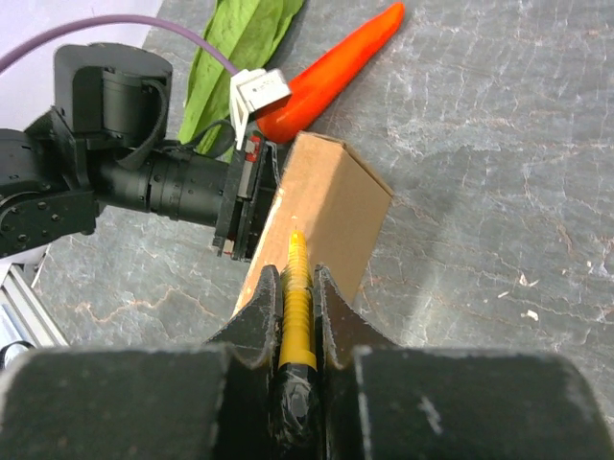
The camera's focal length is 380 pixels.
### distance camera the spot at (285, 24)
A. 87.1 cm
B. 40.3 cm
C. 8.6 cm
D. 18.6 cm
B

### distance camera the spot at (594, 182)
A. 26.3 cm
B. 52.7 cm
A

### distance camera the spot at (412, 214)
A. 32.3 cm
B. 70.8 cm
A

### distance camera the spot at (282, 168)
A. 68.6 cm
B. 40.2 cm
B

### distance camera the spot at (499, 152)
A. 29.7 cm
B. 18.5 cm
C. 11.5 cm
A

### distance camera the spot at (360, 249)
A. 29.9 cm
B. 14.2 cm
A

